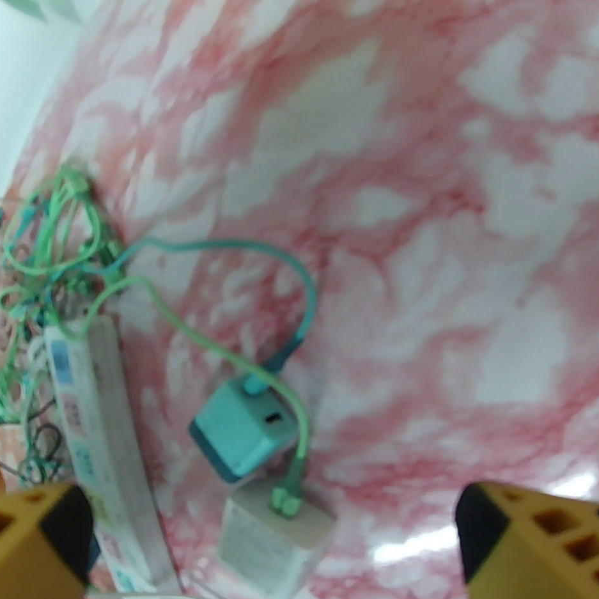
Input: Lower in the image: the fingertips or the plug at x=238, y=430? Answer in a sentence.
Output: In the image, the fingertips appear lower than the plug at x=238, y=430.
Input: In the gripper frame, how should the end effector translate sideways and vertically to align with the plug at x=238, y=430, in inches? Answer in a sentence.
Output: In the end effector's frame, pointing the fingers straight at the plug at x=238, y=430 calls for a shift of 0.7 inches left and 2.2 inches down.
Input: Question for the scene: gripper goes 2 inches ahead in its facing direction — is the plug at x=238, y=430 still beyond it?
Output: Yes.
